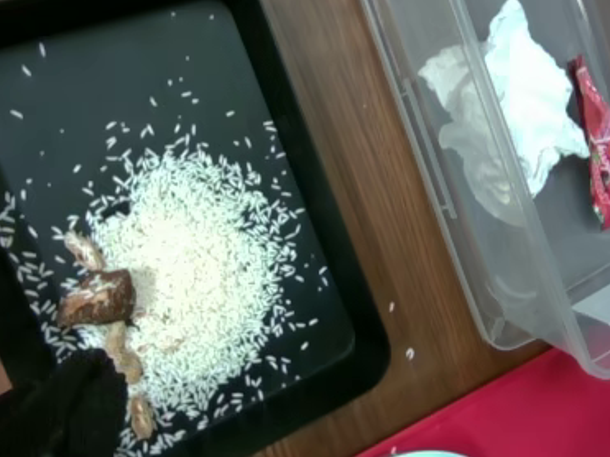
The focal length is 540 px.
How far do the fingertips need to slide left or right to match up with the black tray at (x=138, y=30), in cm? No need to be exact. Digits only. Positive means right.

-14

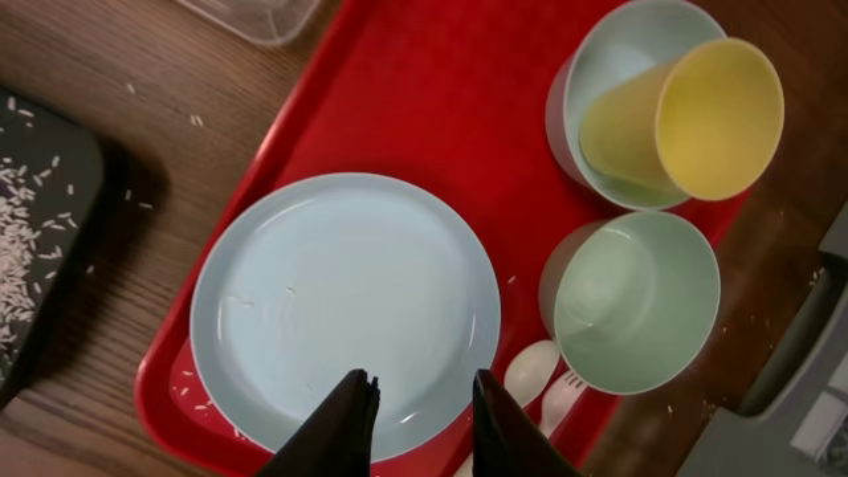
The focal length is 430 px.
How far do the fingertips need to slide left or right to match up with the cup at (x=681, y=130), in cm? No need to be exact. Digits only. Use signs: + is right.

15

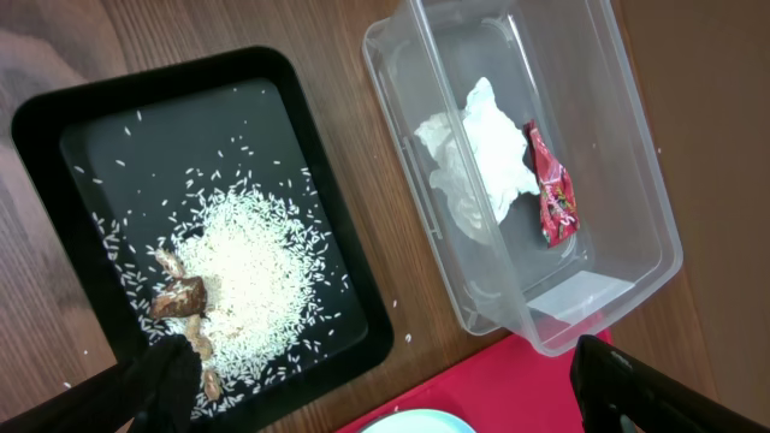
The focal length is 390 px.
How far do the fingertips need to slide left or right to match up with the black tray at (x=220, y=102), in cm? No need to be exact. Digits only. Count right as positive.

-14

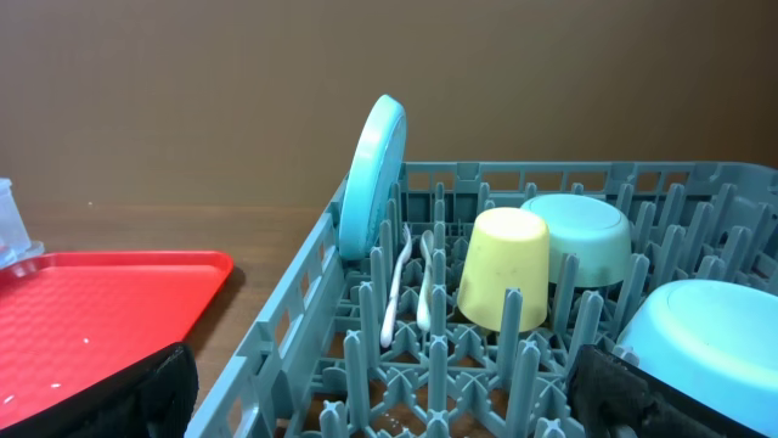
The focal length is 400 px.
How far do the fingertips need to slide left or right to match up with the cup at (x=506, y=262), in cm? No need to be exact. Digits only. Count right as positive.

9

